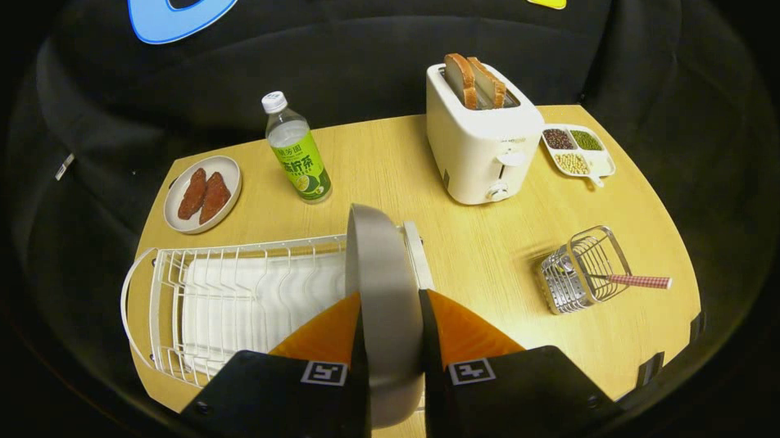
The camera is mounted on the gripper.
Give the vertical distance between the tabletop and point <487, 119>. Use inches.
6.7 inches.
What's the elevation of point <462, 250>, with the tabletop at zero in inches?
0.0 inches.
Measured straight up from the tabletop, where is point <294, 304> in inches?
0.7 inches.
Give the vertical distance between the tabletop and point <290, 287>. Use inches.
0.7 inches.
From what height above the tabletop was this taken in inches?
14.3 inches.
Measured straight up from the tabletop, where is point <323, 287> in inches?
0.8 inches.
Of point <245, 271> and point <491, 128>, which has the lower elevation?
Point <245, 271>.
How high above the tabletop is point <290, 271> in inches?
0.8 inches.
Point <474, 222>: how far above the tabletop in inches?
0.0 inches.
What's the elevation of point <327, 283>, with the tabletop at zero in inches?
0.8 inches.
